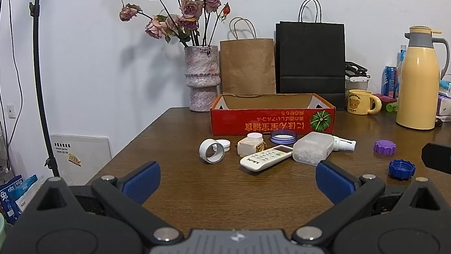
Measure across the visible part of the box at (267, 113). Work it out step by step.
Real span ≈ 32.5 cm
Endpoints: (210, 114), (334, 113)
Apparent span = sqrt((334 - 210)^2 + (114 - 113)^2) = 124 px
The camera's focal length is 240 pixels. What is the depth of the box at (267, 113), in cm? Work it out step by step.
Distance from the camera = focal length * real span / apparent span = 240 * 32.5 / 124 = 62.9 cm
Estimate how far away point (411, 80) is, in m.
0.591
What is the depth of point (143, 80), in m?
0.991
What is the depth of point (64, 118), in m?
1.033
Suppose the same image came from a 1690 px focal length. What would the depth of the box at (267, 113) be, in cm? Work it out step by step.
Distance from the camera = focal length * real span / apparent span = 1690 * 32.5 / 124 = 442.9 cm
